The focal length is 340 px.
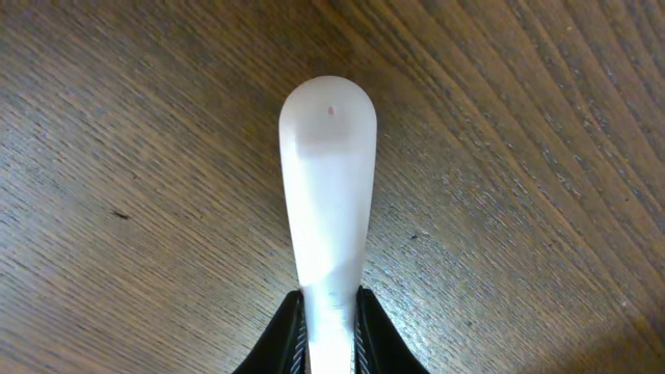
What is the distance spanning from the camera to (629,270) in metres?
0.114

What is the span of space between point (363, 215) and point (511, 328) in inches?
3.22

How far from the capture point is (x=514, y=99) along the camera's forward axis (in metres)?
0.090

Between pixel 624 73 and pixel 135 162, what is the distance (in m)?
0.134

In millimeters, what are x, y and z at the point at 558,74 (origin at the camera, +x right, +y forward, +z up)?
(59, 87, 30)

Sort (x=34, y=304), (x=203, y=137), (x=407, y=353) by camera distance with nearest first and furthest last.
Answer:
(x=407, y=353)
(x=203, y=137)
(x=34, y=304)

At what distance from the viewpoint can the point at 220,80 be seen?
85 mm

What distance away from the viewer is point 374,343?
0.064 metres

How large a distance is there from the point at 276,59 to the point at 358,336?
2.83 inches

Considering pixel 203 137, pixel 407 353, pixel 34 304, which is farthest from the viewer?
pixel 34 304

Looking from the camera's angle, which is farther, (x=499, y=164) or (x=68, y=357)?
(x=68, y=357)

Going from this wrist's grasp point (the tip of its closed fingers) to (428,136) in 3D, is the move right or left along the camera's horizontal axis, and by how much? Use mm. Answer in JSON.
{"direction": "right", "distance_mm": 27}

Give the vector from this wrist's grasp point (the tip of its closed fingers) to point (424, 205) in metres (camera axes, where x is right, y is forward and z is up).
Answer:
(0.028, 0.006, 0.029)

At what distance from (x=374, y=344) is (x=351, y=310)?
0.032m

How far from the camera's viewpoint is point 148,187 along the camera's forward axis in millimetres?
96

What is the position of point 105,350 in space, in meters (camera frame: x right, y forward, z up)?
(-0.083, 0.121, -0.059)

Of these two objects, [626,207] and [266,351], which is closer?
[266,351]

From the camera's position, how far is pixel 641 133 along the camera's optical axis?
9.5 cm

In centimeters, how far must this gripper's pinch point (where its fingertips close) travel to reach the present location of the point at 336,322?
0.5

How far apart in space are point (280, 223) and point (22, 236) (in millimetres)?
78

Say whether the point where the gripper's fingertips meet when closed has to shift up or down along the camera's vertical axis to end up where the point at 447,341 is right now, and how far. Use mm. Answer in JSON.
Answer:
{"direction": "down", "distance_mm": 23}

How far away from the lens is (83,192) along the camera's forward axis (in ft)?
0.315

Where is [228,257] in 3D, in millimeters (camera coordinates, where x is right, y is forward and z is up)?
(-33, 107, -22)

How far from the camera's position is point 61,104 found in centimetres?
8.6

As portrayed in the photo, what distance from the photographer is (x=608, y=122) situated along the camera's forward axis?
93 millimetres

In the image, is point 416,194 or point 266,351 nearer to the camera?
point 266,351

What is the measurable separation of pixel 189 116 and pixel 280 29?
33 mm
